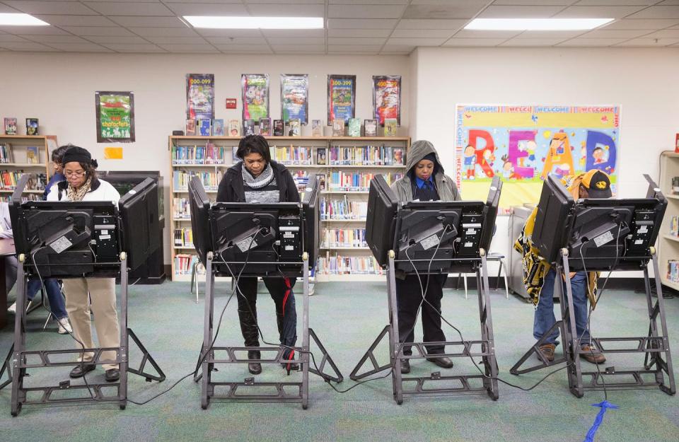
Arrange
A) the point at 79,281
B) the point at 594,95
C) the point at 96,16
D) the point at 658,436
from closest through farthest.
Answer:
the point at 658,436 → the point at 79,281 → the point at 96,16 → the point at 594,95

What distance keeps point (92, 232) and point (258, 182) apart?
1.01 m

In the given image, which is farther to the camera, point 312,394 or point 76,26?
point 76,26

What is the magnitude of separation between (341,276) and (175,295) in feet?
6.58

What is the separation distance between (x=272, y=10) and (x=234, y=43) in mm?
1504

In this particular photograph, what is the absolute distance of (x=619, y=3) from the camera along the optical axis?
4492 mm

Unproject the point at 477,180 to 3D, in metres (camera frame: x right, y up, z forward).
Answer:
(1.62, 0.47, 6.40)

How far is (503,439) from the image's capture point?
282 centimetres

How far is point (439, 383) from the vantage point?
11.7 ft

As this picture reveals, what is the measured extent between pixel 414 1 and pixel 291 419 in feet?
11.0

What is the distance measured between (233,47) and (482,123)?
3.03 metres

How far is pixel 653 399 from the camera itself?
10.8ft

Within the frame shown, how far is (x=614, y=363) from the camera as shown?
3945mm

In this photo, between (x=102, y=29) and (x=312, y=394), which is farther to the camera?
(x=102, y=29)

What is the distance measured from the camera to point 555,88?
6.28 meters

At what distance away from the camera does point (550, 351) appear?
4.00m

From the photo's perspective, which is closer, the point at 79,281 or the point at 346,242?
the point at 79,281

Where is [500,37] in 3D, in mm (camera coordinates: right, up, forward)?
(1681, 1921, 5711)

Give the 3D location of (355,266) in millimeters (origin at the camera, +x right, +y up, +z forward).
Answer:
(199, -574, 6828)

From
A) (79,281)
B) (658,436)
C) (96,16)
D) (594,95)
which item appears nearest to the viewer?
(658,436)

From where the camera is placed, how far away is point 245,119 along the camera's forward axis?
695 cm

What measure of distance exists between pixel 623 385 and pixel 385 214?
186cm

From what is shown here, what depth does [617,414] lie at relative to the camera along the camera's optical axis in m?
3.10
